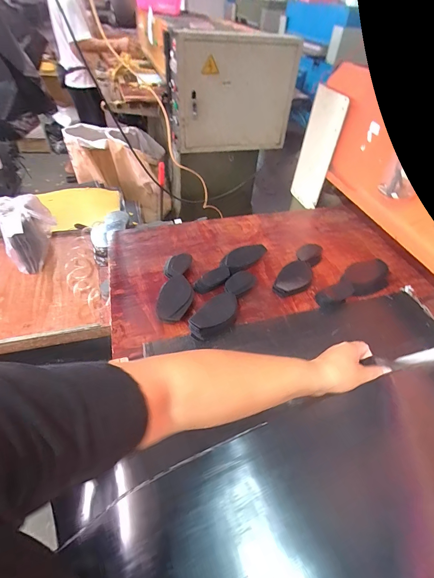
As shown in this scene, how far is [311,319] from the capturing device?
63.0cm

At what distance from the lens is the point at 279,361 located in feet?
1.211

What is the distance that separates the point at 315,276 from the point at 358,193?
294 mm

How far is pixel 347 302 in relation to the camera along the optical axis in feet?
2.181

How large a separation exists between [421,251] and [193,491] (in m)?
0.634

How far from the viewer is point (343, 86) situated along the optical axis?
82.1 cm

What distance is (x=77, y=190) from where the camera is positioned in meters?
2.226

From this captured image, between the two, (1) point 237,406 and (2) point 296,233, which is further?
(2) point 296,233

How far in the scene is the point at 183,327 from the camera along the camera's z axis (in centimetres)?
60.0

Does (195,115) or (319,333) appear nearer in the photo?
(319,333)

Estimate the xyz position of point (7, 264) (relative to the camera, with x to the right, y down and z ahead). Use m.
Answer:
(-0.680, -0.080, 1.004)

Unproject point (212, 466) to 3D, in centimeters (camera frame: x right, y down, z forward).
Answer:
(-0.6, 21.0, 36.6)

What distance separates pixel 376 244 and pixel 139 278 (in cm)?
62.8

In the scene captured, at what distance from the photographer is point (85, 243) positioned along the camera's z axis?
41.66 inches

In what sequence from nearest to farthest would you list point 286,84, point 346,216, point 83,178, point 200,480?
point 200,480, point 346,216, point 286,84, point 83,178

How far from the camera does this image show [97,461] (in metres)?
0.228

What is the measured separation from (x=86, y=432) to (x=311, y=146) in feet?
3.387

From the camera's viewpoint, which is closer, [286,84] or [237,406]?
[237,406]

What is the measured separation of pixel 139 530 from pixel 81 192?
2.288 metres

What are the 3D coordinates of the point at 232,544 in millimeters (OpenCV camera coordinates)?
(16, 261, 316)

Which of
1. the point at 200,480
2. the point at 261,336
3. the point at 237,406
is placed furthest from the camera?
the point at 261,336

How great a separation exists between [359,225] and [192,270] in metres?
0.531

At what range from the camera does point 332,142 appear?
90.4 centimetres
